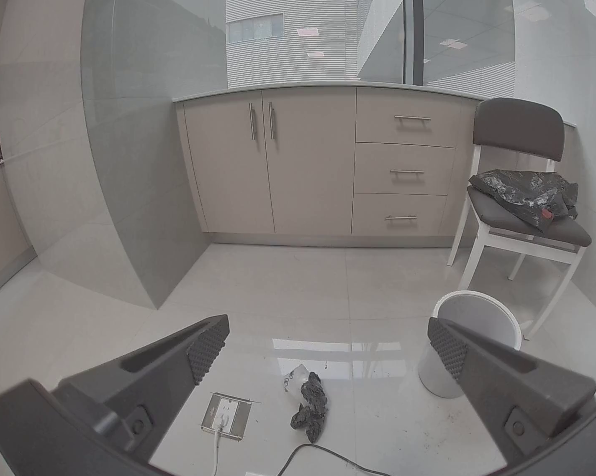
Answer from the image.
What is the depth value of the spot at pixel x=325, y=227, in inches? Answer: The depth is 40.6 in.
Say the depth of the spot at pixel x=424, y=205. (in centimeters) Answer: 88.9 cm.
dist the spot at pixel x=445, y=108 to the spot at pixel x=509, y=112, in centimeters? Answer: Estimated: 25.8 cm.
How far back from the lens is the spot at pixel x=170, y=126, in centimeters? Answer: Somewhere near 80.2 cm.
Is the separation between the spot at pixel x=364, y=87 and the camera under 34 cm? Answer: no
